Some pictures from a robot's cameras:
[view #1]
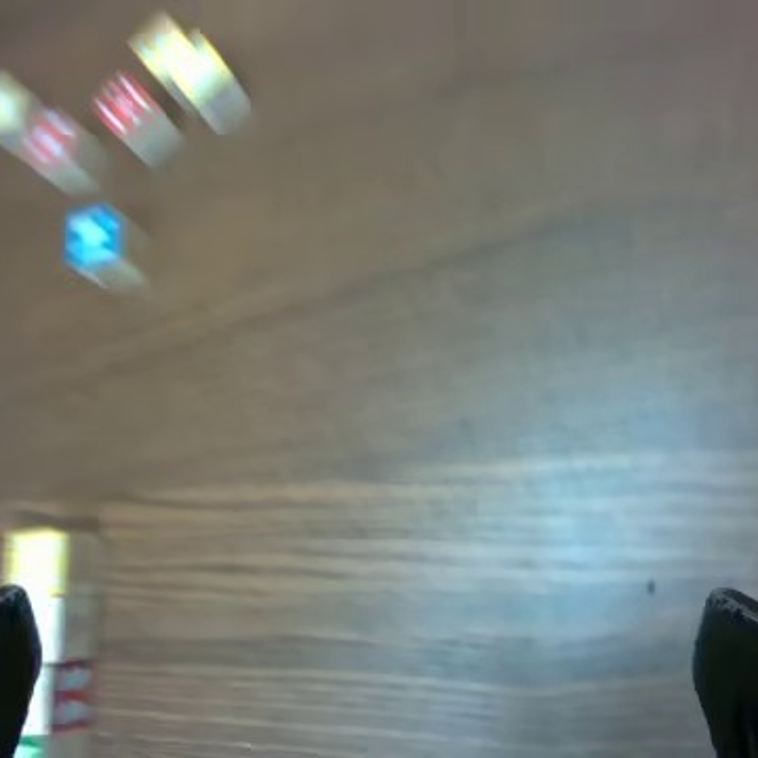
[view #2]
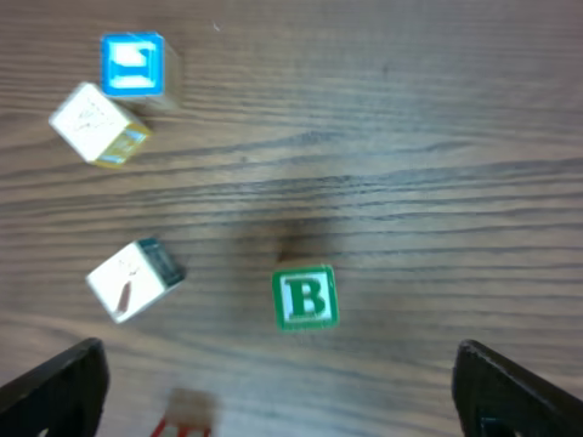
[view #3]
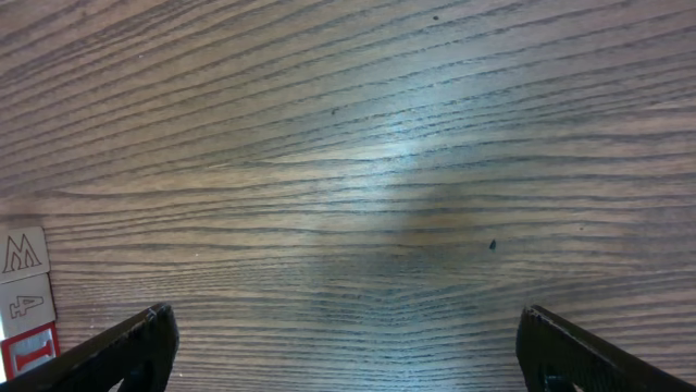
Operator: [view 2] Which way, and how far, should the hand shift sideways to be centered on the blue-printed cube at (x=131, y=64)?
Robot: Left 7.3 cm.
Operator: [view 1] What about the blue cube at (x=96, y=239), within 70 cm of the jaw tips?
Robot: Yes.
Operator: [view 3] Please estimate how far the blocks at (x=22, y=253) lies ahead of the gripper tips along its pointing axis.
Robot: 10.5 cm.
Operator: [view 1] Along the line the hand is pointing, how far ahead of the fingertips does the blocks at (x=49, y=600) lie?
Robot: 17.7 cm.
